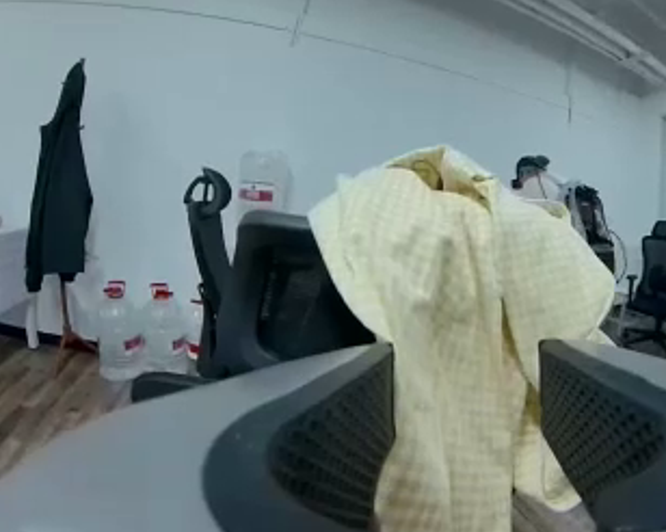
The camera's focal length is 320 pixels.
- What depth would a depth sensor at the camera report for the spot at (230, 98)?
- 1.83 m
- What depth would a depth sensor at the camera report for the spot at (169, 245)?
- 1.96 m
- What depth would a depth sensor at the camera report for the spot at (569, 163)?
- 2.20 m
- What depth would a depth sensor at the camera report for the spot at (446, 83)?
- 1.95 m
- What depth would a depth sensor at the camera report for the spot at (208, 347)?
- 1.29 m
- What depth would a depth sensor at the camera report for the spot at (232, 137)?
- 1.89 m
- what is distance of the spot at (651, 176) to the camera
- 2.22 m
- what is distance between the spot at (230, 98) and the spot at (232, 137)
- 0.23 m
